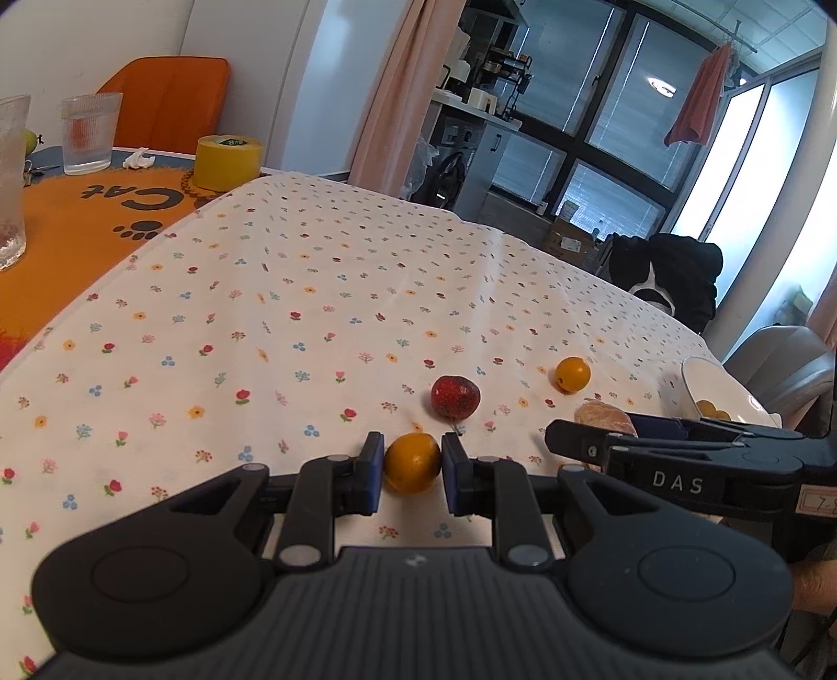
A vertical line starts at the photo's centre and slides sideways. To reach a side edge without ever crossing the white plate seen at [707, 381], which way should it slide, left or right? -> left
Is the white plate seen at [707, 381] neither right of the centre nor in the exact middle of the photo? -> no
